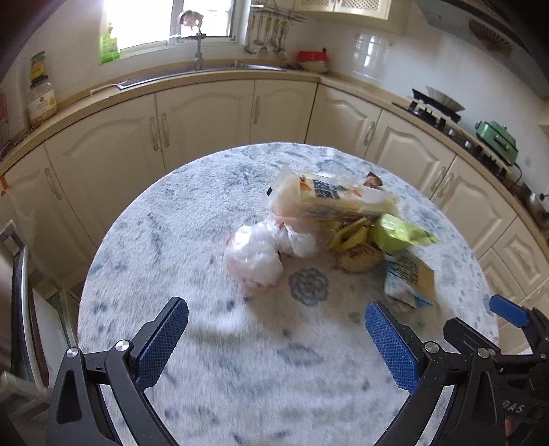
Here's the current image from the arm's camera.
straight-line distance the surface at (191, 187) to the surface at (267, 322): 9 in
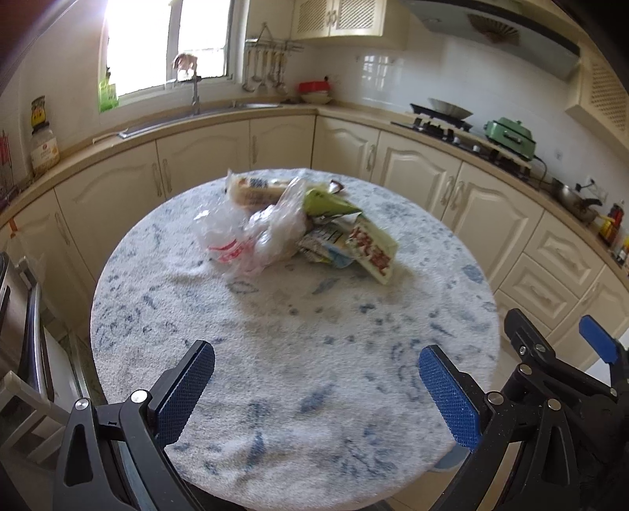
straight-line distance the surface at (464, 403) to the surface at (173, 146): 43 in
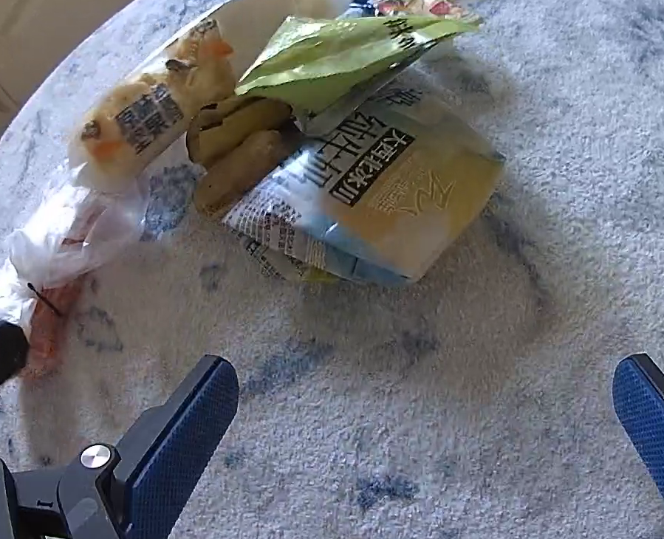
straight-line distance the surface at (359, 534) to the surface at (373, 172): 4 in
